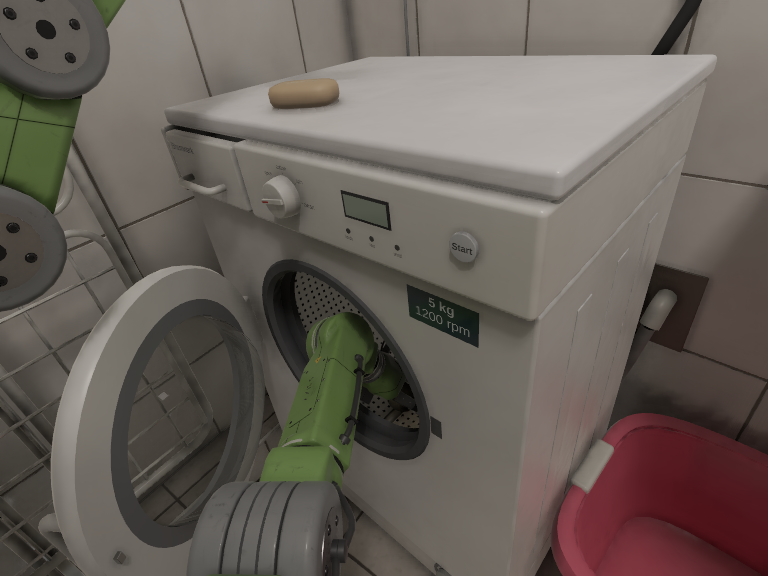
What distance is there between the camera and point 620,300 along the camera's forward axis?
1.883 feet

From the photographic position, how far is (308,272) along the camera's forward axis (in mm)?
560

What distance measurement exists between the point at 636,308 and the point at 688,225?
0.166 metres

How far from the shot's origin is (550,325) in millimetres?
372

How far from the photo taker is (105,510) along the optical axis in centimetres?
43.3

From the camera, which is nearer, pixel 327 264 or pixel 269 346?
pixel 327 264

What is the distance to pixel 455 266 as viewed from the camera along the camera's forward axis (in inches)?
14.30

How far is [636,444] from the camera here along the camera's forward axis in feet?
2.625

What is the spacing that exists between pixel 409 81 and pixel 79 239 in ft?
1.892

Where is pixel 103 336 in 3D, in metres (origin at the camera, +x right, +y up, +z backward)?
(-0.285, -0.049, -0.439)

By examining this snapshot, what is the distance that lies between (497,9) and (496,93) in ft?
1.325

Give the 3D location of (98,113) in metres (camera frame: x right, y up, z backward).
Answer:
(-0.445, 0.272, -0.674)

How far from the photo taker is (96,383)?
0.424 metres

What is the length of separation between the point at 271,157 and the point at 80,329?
52.2cm

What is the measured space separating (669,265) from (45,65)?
2.905 ft

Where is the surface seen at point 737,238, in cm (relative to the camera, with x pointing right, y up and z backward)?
(54.9, 7.7, -67.3)

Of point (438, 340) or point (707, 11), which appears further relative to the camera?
point (707, 11)

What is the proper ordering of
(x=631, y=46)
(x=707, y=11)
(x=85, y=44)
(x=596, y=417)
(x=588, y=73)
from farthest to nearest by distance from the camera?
(x=596, y=417) > (x=631, y=46) > (x=707, y=11) > (x=588, y=73) > (x=85, y=44)

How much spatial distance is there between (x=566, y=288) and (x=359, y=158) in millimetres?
219

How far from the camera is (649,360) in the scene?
87.7cm

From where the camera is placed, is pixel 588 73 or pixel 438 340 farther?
pixel 588 73

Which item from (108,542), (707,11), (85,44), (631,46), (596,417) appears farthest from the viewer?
(596,417)

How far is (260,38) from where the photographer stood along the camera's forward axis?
85.5cm
